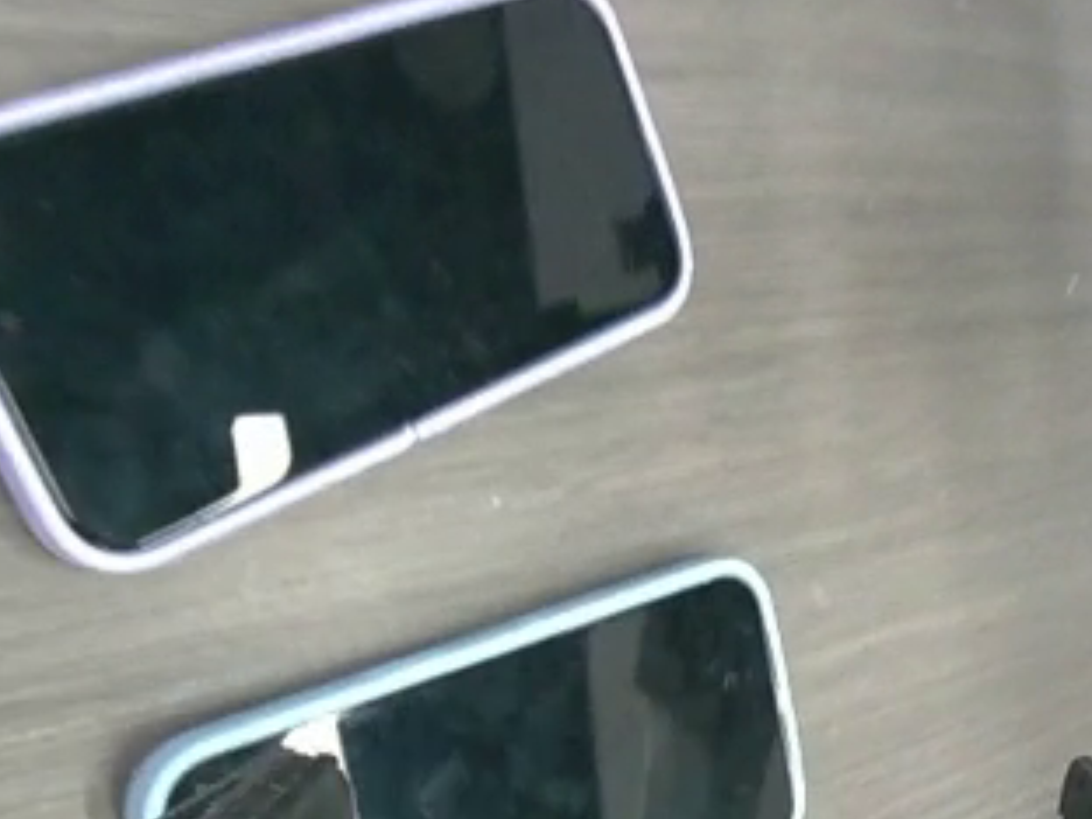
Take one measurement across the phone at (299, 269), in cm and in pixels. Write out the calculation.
Actual span ≈ 7.7 cm
Opposite edges: (219, 45), (370, 467)
Apparent span = √((370 - 219)² + (467 - 45)²) = 448 px
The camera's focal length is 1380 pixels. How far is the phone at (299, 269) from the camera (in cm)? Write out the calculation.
Distance = focal length × actual span / apparent span = 1380 × 7.7 / 448 = 23.7 cm
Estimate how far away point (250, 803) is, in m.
0.13
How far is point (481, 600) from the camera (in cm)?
28.9
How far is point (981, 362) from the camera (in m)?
0.40
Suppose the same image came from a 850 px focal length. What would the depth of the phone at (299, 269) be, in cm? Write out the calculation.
Distance = focal length × actual span / apparent span = 850 × 7.7 / 448 = 14.6 cm
